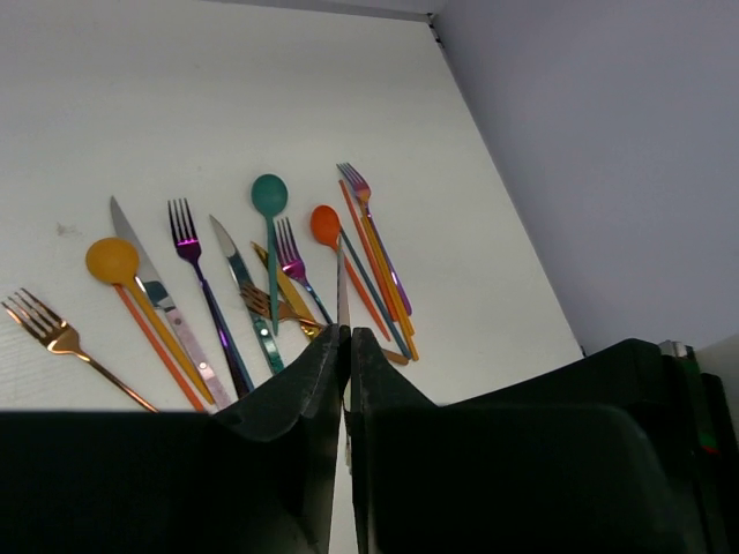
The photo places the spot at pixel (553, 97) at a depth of 69.0 centimetres.
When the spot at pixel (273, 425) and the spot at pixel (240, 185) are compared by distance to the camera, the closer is the spot at pixel (273, 425).
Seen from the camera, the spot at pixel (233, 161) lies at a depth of 49.2 centimetres.
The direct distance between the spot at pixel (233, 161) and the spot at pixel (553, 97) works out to 50.2 centimetres.
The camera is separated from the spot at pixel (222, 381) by 41.9 centimetres.
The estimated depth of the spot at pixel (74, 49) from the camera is 43.6 centimetres.
